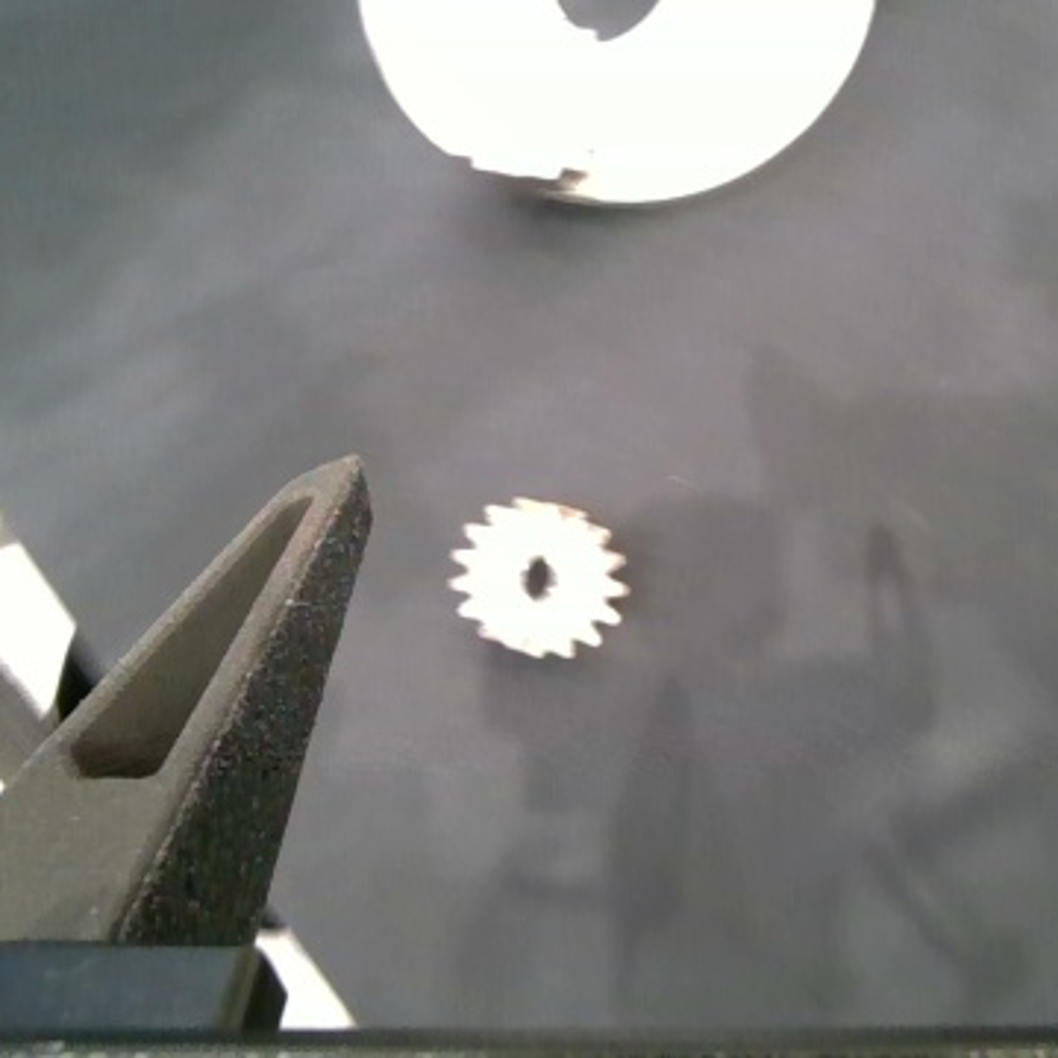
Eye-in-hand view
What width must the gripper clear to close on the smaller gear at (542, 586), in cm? 4.3 centimeters
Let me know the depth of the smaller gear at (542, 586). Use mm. 264 millimeters
